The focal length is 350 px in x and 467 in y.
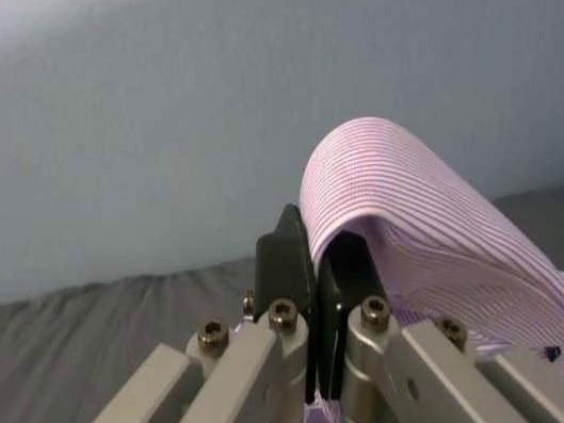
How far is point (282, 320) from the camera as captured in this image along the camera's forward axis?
0.09 metres

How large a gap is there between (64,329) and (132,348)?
0.16 m

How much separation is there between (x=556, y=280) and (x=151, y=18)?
1.440ft

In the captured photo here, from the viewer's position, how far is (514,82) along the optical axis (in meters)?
0.44

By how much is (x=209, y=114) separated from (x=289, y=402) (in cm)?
42.4

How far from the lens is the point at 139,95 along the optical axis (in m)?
0.47

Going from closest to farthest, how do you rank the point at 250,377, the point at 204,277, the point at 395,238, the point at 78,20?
the point at 250,377 < the point at 395,238 < the point at 78,20 < the point at 204,277

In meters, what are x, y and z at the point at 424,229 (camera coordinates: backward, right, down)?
(-0.119, 0.049, 0.005)

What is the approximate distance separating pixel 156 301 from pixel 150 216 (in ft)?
0.35

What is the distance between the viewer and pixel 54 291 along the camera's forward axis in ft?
2.20

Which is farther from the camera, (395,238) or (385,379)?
(395,238)

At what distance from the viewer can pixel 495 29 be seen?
412 mm

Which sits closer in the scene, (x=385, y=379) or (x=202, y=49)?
(x=385, y=379)

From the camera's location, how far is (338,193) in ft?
0.40

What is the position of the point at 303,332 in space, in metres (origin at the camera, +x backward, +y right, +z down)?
(-0.095, 0.006, 0.025)

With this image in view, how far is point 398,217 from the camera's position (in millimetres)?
117

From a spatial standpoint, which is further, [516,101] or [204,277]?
[204,277]

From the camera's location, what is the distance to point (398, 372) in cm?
8.2

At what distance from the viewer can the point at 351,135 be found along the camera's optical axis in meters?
0.14

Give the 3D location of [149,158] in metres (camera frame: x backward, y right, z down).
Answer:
(-0.517, -0.200, -0.060)

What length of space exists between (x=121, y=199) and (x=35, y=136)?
5.41 inches

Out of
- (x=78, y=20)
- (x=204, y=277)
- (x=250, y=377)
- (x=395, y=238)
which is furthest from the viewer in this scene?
(x=204, y=277)

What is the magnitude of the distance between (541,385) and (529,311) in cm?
8.3
